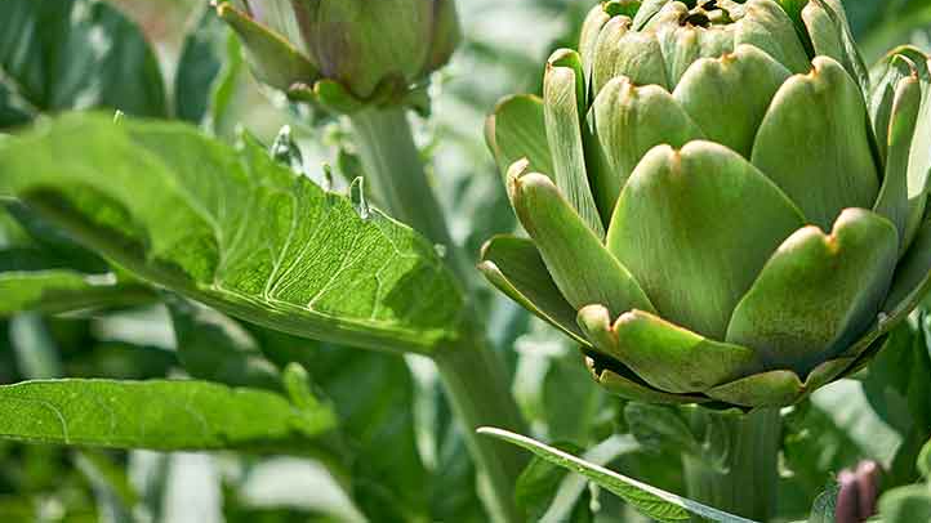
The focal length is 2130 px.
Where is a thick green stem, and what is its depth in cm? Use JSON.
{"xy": [467, 352], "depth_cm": 57.7}
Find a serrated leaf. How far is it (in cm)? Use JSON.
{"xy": [618, 482], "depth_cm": 47.7}
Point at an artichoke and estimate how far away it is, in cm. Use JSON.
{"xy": [724, 191], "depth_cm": 45.8}
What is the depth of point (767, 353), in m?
0.47
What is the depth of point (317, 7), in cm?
54.5
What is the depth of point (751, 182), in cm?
45.8
